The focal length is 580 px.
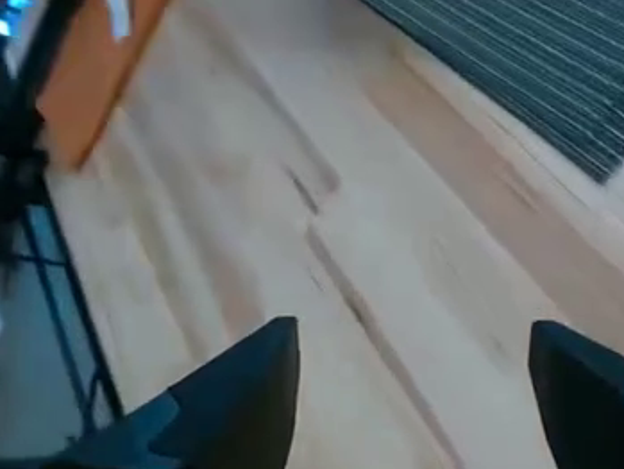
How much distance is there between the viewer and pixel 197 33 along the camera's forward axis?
0.469m

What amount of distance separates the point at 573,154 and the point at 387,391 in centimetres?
14.7

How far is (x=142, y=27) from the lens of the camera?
0.523 meters

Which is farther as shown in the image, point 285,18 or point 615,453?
point 285,18

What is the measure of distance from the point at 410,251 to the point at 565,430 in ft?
0.692

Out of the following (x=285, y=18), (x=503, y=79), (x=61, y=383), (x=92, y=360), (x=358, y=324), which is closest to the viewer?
(x=503, y=79)

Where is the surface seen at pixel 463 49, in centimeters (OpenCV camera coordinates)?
(7.7, -9.3, 28.6)

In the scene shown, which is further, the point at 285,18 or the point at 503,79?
the point at 285,18

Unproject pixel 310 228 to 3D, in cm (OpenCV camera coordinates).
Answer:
(0.0, -0.4, 35.1)

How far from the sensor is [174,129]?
47.4cm

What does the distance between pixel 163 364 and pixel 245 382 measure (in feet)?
1.271

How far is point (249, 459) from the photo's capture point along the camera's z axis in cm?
7.6

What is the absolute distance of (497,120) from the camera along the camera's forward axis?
27.0cm

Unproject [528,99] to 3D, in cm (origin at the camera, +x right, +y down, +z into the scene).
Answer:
(10.0, -6.2, 25.8)

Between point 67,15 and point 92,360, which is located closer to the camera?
point 92,360

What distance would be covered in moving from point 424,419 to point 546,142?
143mm

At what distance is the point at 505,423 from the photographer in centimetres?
24.7

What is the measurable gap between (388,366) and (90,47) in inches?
18.05

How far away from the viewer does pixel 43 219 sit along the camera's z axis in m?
0.640

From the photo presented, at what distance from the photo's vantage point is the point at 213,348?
402 millimetres

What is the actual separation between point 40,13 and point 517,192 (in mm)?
615

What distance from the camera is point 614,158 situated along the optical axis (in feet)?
0.750

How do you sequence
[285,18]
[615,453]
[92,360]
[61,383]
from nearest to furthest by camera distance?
[615,453]
[285,18]
[92,360]
[61,383]
